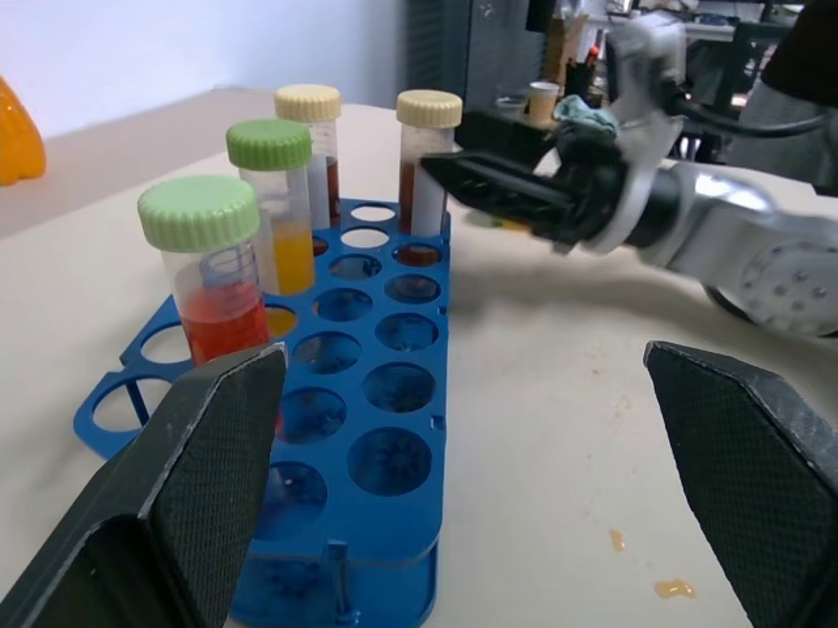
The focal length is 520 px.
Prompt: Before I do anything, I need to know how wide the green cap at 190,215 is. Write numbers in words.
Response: Thirty-three millimetres.

